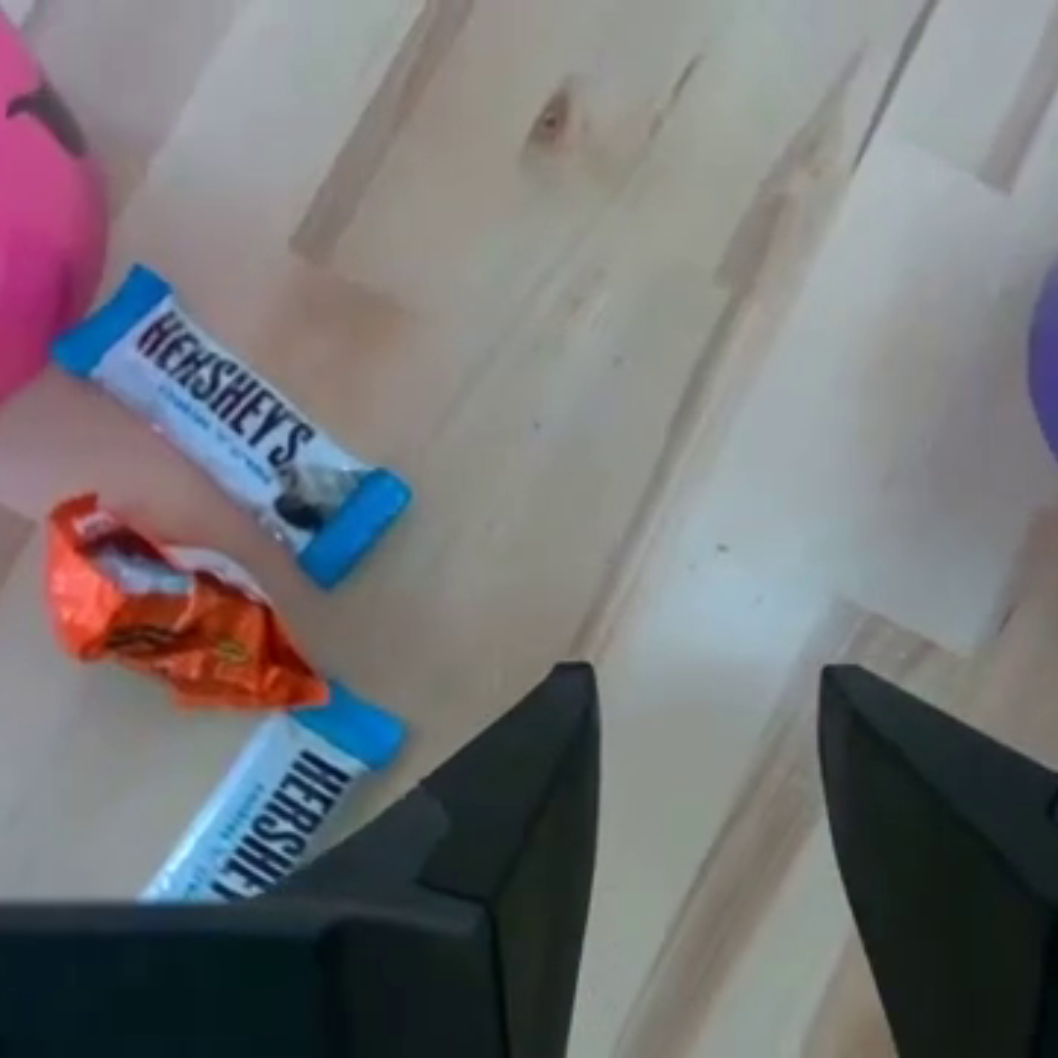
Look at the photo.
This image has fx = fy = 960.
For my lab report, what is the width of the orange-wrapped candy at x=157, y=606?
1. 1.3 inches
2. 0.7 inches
1.
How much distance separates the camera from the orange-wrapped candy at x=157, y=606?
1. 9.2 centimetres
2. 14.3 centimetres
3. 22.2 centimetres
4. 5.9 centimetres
3.
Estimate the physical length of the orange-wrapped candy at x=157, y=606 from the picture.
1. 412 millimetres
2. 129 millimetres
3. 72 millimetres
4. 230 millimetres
3.
